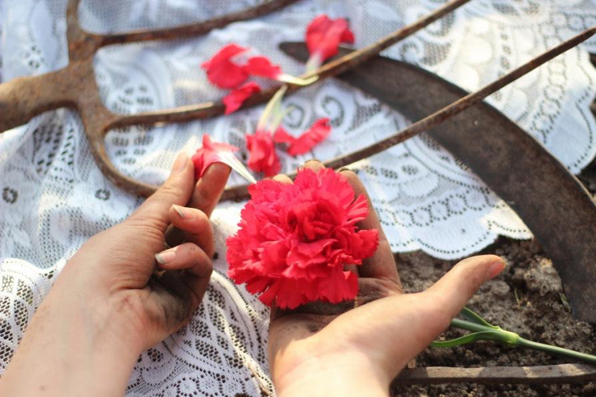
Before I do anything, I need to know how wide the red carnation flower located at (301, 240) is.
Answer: roughly 64 mm
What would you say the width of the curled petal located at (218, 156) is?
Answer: roughly 23 mm
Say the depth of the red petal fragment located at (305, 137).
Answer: roughly 507 mm
